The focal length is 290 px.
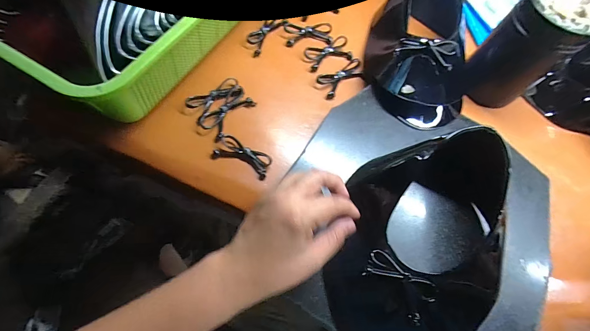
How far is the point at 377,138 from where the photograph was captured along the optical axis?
1.260ft

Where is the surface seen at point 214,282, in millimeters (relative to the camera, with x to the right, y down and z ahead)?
(-66, 97, 243)

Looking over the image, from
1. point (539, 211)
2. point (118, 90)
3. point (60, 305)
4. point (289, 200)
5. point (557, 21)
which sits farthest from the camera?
point (60, 305)

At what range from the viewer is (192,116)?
1.285 feet

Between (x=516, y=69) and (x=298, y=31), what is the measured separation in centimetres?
31.0

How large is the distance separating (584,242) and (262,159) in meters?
0.424

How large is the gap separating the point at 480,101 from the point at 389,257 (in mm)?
302

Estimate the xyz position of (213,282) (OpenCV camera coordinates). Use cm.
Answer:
(-6.8, 9.7, 24.3)

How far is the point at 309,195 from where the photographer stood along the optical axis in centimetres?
26.7

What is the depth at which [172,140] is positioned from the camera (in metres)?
0.382

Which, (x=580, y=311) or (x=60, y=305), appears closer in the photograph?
(x=580, y=311)

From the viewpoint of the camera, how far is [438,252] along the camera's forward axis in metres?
0.334

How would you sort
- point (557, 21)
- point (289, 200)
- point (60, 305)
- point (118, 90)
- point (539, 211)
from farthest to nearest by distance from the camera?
point (60, 305) > point (539, 211) > point (557, 21) > point (118, 90) > point (289, 200)

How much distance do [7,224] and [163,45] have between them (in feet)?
2.422

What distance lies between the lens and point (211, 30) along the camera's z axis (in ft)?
1.235

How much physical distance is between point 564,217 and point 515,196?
8.9cm

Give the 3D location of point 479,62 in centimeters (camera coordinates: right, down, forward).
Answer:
(26.2, -14.6, 41.8)

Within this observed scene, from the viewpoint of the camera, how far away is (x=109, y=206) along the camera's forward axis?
0.913 m

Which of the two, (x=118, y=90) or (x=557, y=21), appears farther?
(x=557, y=21)

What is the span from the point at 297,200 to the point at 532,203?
31.5cm

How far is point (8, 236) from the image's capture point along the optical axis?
0.709 meters

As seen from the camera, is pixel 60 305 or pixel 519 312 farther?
pixel 60 305

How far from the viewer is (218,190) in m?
0.368
